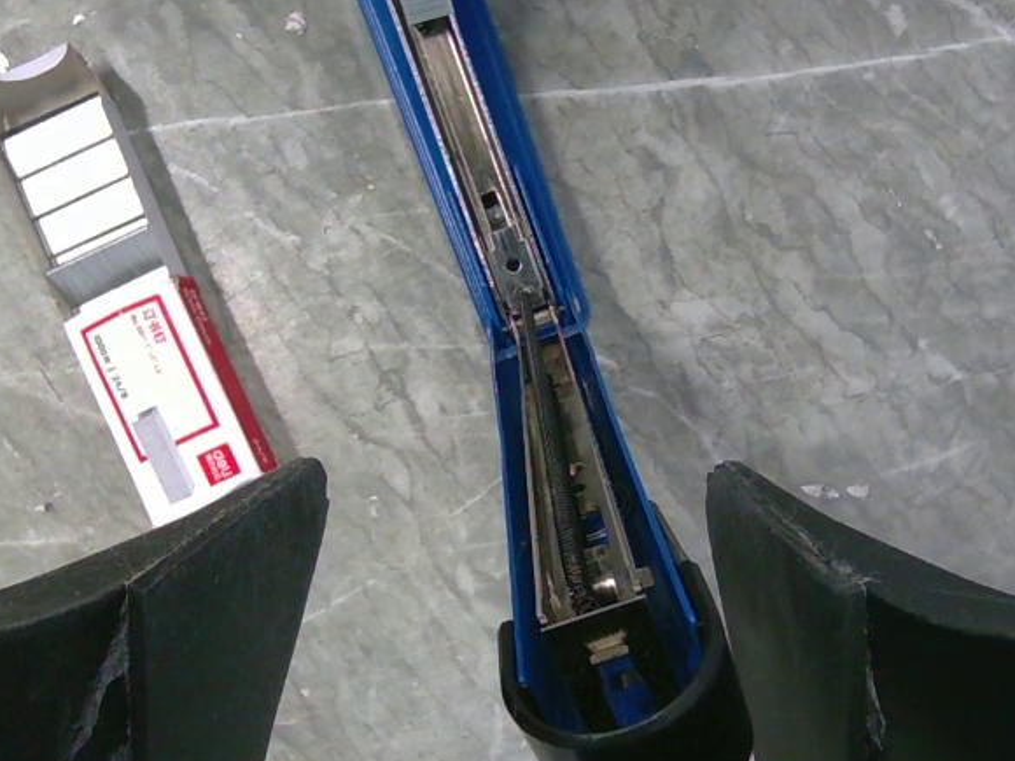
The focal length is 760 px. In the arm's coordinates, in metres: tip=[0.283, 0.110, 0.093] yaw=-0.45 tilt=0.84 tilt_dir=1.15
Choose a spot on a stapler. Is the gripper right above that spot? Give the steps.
Stapler: at (611, 669)
Spot straight below the gripper: (536, 437)
Error right in the image ≈ 0.017 m
Error up in the image ≈ -0.017 m
Image right, in the arm's axes = (cos(yaw), sin(yaw)) = (cos(-0.45), sin(-0.45)) = (0.900, -0.435)
Image up, in the arm's axes = (-sin(yaw), cos(yaw)) = (0.435, 0.900)
Move = error right · image right + error up · image up = 0.017 · (0.900, -0.435) + (-0.017) · (0.435, 0.900) = (0.008, -0.023) m
Target = tip + move = (0.283, 0.110) + (0.008, -0.023) = (0.291, 0.087) m
Distance to move = √(0.008² + (-0.023)²) = 0.024 m
Lined up (within 0.02 m)? 0.024 ≥ 0.02, so no
